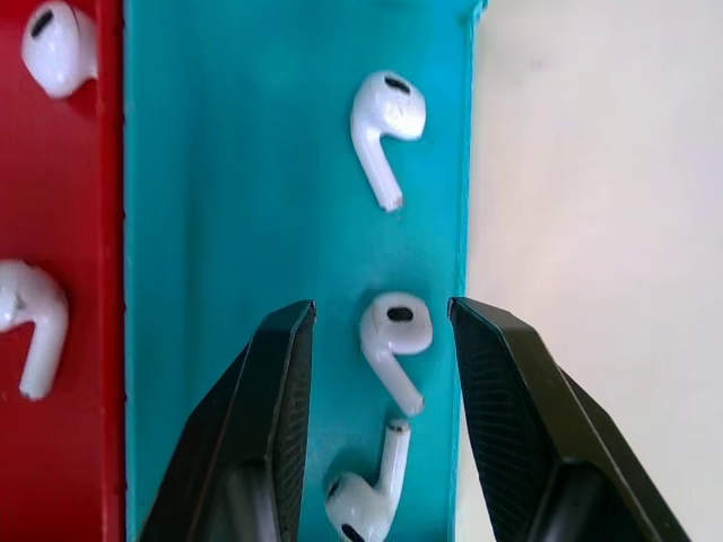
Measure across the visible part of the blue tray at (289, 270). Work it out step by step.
True size ≈ 8.7 cm
Edge pixels: (125, 270), (464, 270)
Size in the image = 464 - 125 = 339 px
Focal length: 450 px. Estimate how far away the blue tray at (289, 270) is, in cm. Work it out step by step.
Distance from the camera = focal length * true size / size in the image = 450 * 8.7 / 339 = 11.5 cm
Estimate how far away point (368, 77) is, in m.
0.121
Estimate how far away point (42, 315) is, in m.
0.112
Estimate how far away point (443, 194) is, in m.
0.129
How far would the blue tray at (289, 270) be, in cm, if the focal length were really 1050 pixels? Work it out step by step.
Distance from the camera = focal length * true size / size in the image = 1050 * 8.7 / 339 = 26.9 cm
